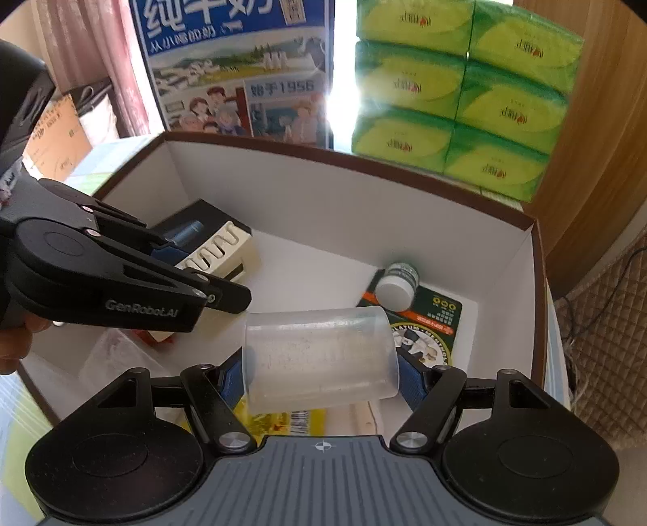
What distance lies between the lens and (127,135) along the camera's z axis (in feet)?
3.989

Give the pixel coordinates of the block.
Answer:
(227, 247)

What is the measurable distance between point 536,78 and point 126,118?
1646 millimetres

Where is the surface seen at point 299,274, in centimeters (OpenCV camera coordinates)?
(-2.3, -0.5, 29.3)

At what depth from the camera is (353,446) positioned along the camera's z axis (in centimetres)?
5.6

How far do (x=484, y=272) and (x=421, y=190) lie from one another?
9.4cm

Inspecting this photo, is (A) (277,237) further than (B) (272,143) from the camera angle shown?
Yes

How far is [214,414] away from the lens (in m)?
0.066

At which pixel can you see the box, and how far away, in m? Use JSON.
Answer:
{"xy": [364, 211], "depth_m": 0.240}

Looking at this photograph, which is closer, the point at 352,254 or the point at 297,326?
the point at 297,326

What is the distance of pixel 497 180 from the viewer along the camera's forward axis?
0.340 metres

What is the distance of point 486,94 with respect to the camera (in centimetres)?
26.4

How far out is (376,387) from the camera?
0.122m

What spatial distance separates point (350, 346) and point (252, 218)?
0.730 feet

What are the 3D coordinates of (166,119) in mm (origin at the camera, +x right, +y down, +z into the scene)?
(-205, -210, 319)

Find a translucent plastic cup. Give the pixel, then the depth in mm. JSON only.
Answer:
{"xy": [320, 360], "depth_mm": 122}

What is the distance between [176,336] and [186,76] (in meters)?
0.297

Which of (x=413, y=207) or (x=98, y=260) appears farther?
(x=413, y=207)

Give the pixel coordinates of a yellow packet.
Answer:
[283,417]

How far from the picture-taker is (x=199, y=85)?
0.947ft

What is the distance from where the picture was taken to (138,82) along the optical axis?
102.8 cm
